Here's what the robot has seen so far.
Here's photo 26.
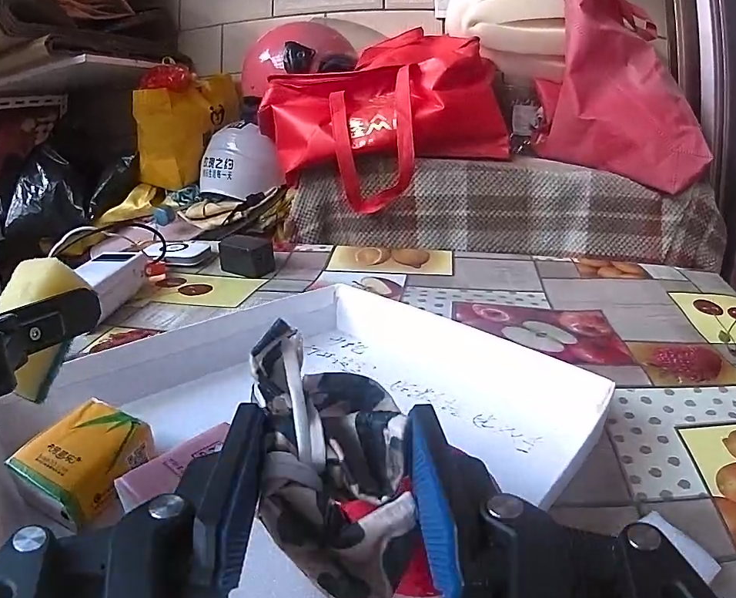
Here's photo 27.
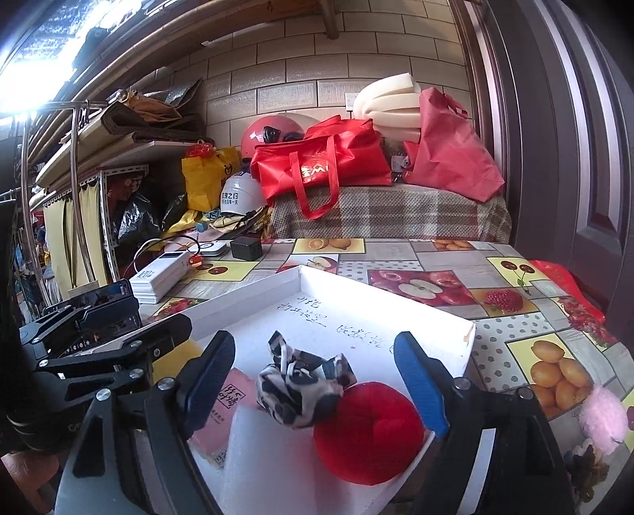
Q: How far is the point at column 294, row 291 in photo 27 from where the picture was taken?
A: about 35.2 cm
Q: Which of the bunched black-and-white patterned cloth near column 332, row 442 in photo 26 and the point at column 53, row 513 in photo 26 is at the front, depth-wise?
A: the bunched black-and-white patterned cloth near column 332, row 442 in photo 26
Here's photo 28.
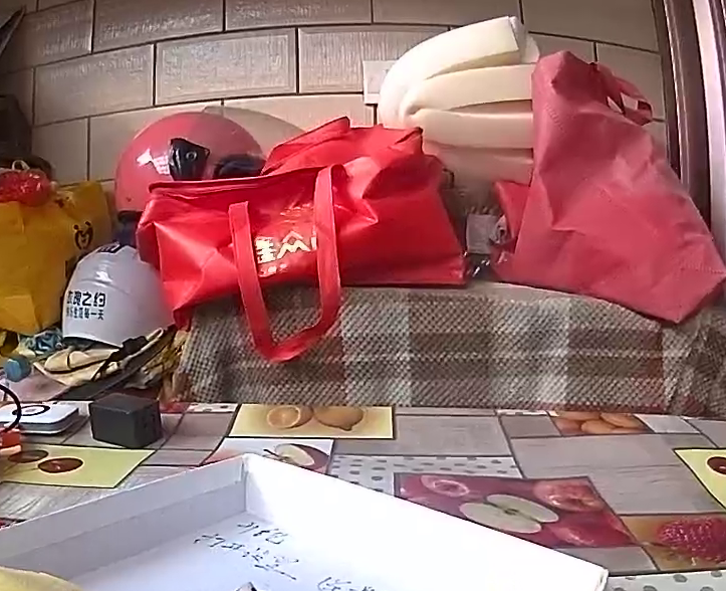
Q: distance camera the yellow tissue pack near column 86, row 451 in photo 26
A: about 20.1 cm
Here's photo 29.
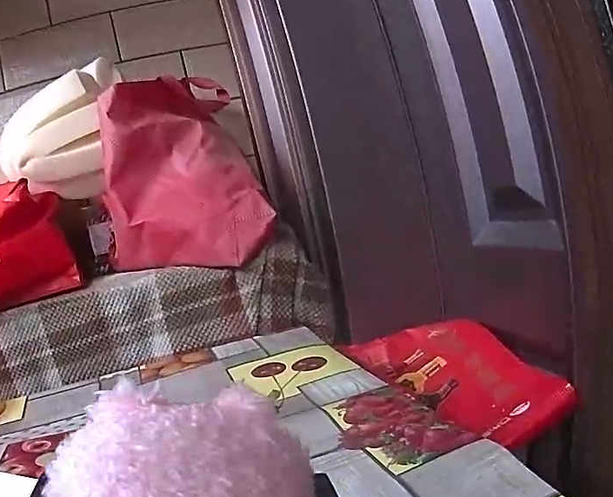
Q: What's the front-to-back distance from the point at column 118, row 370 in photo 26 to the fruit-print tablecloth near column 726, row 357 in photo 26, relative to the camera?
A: about 6.4 cm
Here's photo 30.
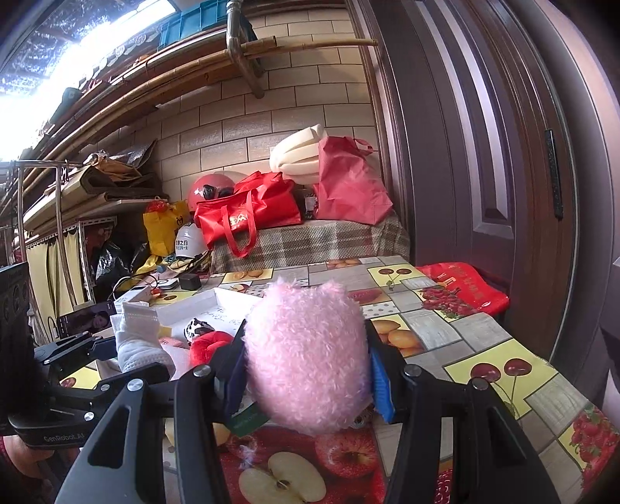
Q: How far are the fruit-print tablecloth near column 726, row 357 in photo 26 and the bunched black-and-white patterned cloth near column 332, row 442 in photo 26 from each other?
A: about 41.7 cm
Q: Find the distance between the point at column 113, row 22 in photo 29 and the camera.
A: about 111.8 cm
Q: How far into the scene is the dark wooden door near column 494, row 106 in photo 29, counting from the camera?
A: about 66.8 cm
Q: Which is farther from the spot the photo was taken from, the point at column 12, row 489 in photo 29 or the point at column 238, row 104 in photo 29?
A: the point at column 238, row 104 in photo 29
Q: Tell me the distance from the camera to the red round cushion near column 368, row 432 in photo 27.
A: about 10.9 cm
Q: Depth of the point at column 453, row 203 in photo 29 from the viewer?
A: about 82.6 cm
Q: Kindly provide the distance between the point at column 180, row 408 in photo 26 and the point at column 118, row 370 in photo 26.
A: about 5.0 cm
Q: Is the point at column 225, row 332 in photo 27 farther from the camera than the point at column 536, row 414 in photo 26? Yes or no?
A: no
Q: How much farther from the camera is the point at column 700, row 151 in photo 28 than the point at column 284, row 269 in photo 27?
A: 39.7 cm
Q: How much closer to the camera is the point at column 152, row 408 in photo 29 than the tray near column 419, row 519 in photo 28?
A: 20.7 cm
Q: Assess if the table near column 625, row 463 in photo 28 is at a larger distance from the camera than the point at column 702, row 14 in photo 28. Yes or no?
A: no
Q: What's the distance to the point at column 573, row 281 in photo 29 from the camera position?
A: about 57.3 cm
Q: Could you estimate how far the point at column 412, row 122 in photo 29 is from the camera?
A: about 88.6 cm
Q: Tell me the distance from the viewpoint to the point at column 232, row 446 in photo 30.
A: about 16.4 cm
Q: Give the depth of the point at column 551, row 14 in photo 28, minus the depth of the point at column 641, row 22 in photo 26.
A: 28.9 cm
